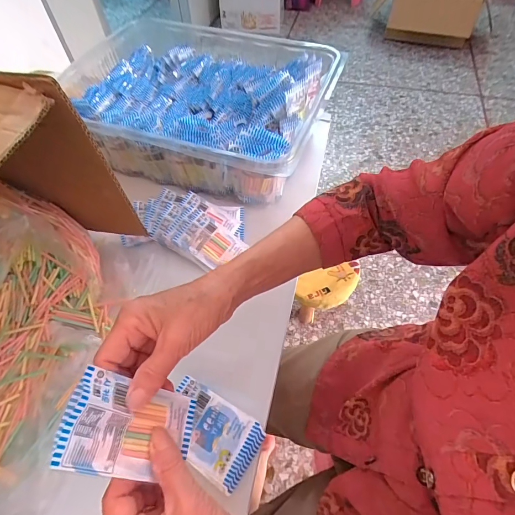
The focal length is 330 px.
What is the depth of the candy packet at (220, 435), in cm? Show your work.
Edges: (175, 387), (261, 446)
Real size ≈ 11.4 cm
Apparent size = √((261 - 175)² + (446 - 387)²) = 104 px
Distance from the camera = focal length · real size / apparent size = 330 · 11.4 / 104 = 36.2 cm
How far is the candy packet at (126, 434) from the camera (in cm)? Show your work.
Edges: (63, 411), (188, 452)
Real size ≈ 9.5 cm
Apparent size = √((188 - 63)² + (452 - 411)²) = 132 px
Distance from the camera = focal length · real size / apparent size = 330 · 9.5 / 132 = 23.8 cm
